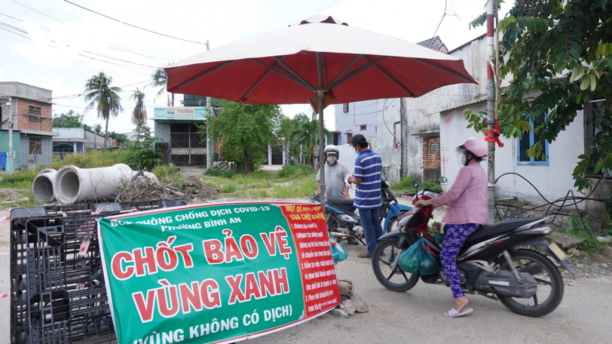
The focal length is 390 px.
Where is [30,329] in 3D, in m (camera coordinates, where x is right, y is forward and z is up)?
(-1.87, 2.62, -1.07)

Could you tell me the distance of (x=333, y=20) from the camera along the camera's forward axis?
13.1 feet

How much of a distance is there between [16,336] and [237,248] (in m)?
1.67

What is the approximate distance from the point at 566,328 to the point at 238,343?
9.63ft

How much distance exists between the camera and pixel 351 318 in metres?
3.81

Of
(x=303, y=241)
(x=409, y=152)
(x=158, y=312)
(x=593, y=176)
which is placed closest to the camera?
(x=158, y=312)

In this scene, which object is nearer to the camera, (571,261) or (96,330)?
(96,330)

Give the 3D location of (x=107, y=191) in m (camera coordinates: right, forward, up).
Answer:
(-6.04, 11.80, -0.60)

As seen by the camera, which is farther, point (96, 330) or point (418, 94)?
point (418, 94)

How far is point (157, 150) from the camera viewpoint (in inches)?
1006

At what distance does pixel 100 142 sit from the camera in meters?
54.7

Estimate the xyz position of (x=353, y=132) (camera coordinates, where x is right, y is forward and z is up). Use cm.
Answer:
(497, 4031, 406)

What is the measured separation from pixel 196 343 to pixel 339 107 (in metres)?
39.7

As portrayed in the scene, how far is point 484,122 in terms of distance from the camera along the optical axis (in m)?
6.28

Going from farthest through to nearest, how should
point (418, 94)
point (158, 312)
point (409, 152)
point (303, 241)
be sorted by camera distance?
point (409, 152), point (418, 94), point (303, 241), point (158, 312)

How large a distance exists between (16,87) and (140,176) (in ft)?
94.6

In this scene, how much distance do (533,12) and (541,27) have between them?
1.33m

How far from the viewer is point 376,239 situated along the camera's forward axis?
5.64 meters

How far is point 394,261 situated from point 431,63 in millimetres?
2223

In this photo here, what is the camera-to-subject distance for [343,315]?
381 centimetres

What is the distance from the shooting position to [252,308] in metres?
3.18

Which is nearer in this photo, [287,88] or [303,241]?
[303,241]

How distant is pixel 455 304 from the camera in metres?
3.78
